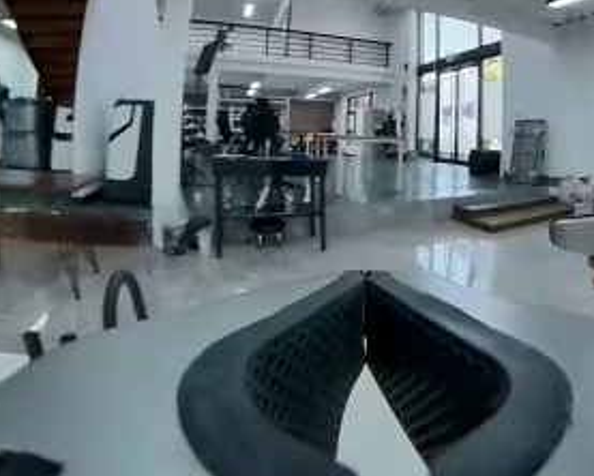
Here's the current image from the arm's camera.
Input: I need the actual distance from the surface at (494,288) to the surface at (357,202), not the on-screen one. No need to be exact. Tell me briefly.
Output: Looks like 1.8 m.
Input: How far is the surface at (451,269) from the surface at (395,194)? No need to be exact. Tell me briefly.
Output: Close to 1.6 m.
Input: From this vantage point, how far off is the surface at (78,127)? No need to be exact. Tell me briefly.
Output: 2.8 m or so.
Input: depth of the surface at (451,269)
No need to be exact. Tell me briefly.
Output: I'd estimate 2.7 m.
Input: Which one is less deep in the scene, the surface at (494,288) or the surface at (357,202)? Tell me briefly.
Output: I'd say the surface at (494,288).
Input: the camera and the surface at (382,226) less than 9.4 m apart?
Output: yes
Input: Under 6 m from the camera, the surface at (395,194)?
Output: yes
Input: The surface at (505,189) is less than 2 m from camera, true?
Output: no
